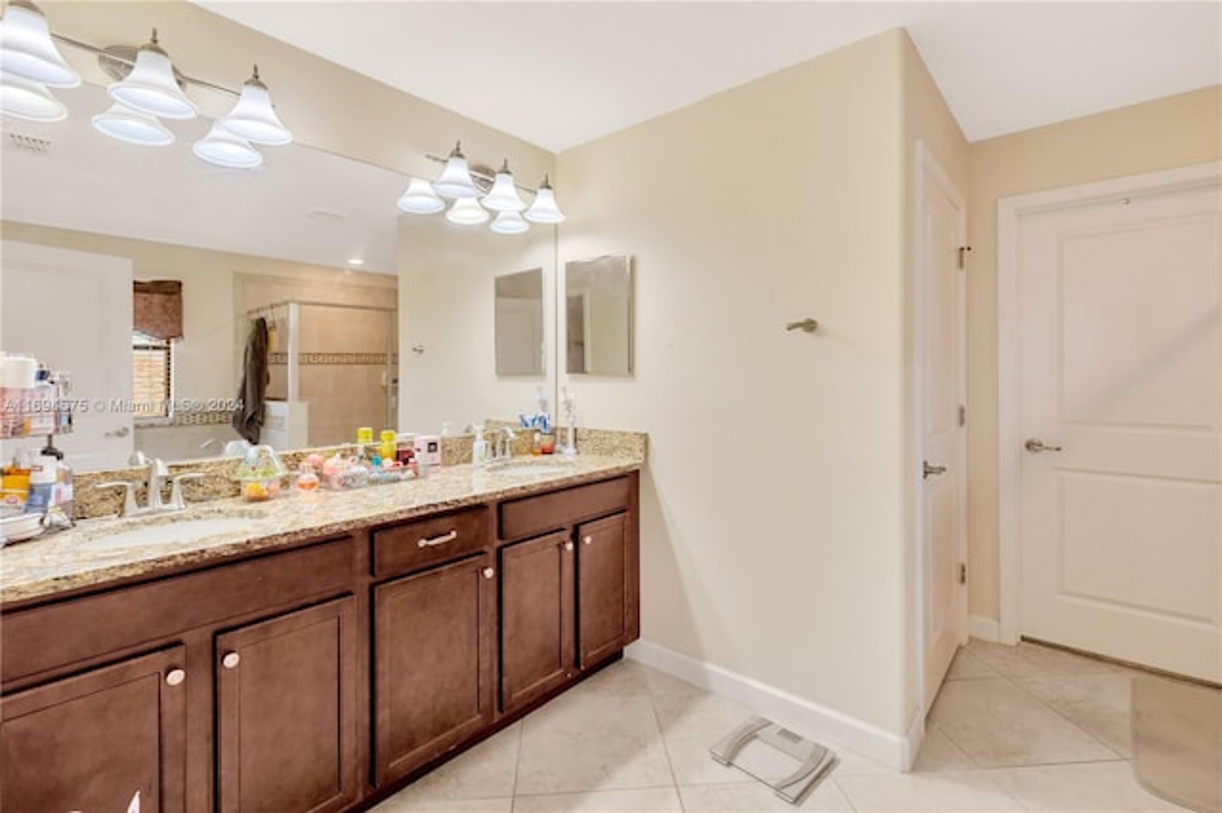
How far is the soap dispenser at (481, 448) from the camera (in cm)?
249.8
